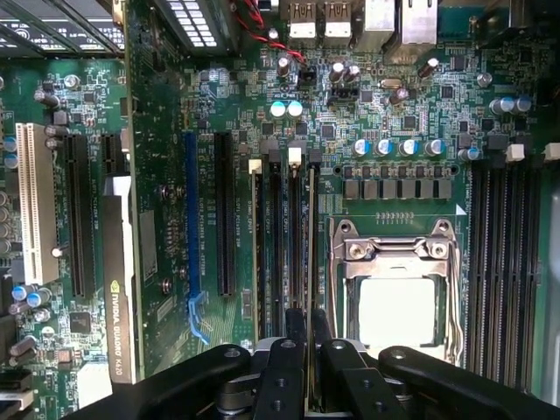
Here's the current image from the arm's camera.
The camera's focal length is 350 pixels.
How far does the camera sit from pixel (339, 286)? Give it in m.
About 0.196 m
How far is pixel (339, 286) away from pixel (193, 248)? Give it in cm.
About 8.6 cm
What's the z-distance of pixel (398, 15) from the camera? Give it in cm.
About 16.2 cm
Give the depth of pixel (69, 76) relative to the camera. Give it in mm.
About 188 mm
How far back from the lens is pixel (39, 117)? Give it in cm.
About 19.0 cm
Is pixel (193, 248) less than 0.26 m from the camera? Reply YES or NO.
YES
